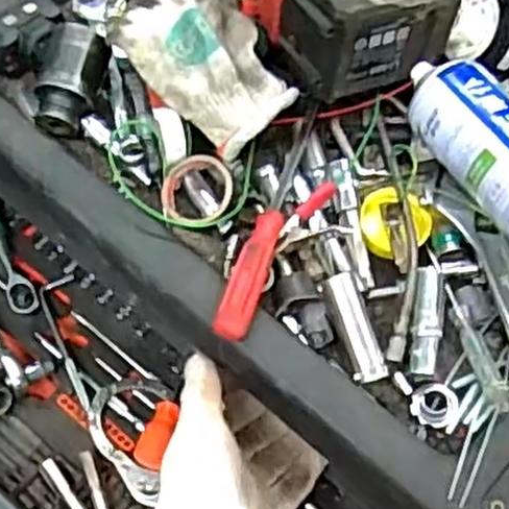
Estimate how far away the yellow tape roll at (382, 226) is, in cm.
61.0
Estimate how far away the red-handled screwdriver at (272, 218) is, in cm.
58.2
